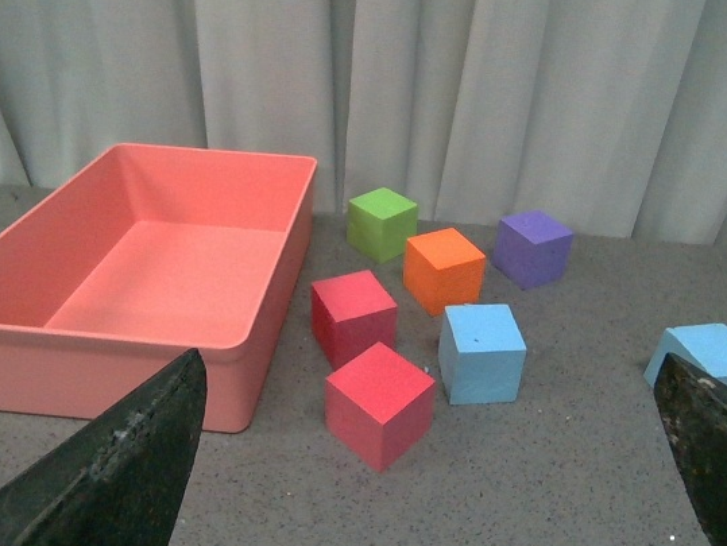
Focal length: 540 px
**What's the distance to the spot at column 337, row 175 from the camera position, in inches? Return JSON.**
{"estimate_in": 28.3}

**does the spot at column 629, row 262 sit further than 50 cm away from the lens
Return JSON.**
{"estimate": true}

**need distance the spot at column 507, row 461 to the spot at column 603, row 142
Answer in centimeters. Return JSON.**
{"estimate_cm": 41.6}

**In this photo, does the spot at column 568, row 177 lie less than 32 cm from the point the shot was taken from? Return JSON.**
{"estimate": false}

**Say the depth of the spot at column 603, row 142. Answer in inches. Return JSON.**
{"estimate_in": 25.1}

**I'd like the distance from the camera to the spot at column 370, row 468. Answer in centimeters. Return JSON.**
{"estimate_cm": 40.3}

